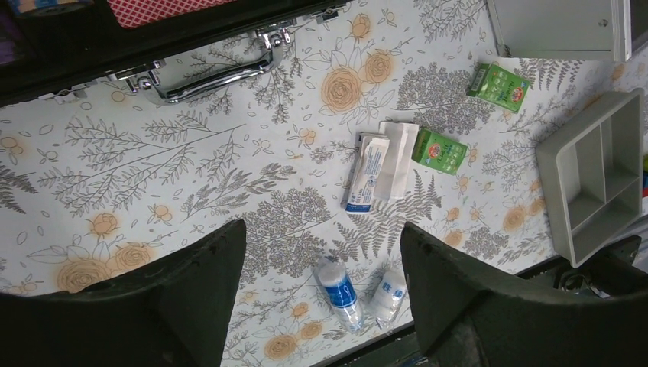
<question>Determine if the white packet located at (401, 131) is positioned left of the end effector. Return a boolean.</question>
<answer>false</answer>
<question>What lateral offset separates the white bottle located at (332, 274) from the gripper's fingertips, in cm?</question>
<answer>0.9cm to the right</answer>
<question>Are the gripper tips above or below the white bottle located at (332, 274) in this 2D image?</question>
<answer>above</answer>
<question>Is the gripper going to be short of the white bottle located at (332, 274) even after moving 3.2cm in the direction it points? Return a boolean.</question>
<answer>true</answer>
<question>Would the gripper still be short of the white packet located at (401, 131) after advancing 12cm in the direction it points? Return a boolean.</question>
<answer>true</answer>
